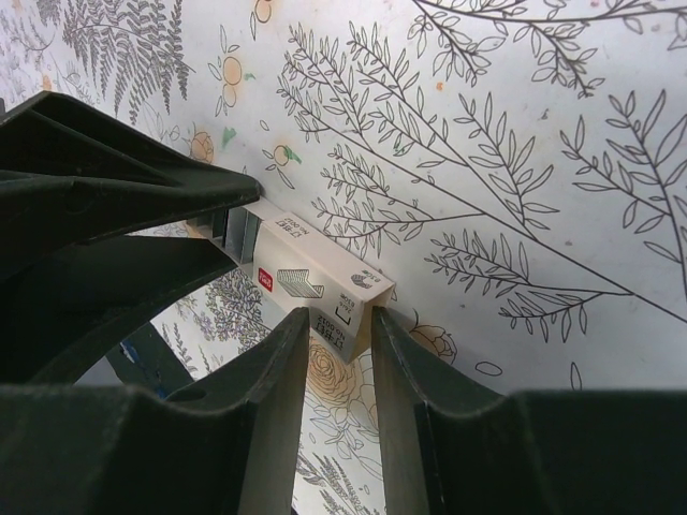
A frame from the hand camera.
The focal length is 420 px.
Along the camera's viewing axis, the small white staple box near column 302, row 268 is 6 in out.
